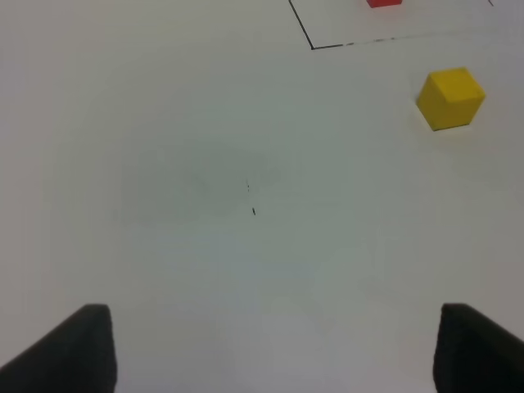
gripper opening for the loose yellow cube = 61mm
